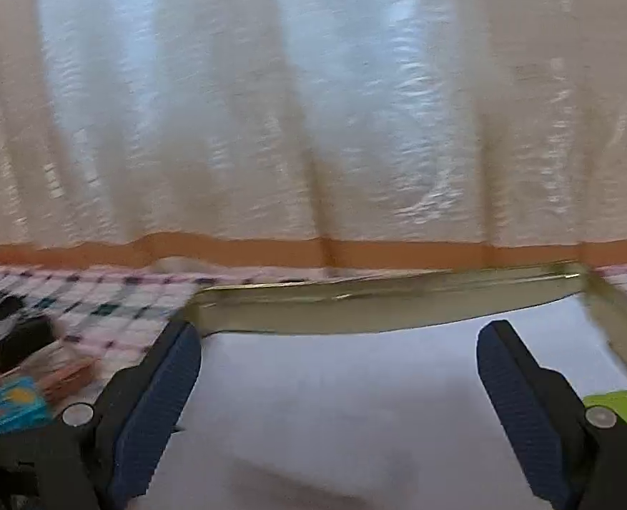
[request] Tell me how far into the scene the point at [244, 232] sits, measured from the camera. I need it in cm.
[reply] Around 42.3 centimetres
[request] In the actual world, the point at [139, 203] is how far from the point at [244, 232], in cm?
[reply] Around 12.9 centimetres
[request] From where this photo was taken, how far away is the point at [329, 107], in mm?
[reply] Around 365 millimetres
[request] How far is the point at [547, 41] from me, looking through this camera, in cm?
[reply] Around 29.4 centimetres
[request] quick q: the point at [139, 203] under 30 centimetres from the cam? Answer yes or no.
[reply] No
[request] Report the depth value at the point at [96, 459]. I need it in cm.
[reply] Around 6.7 centimetres
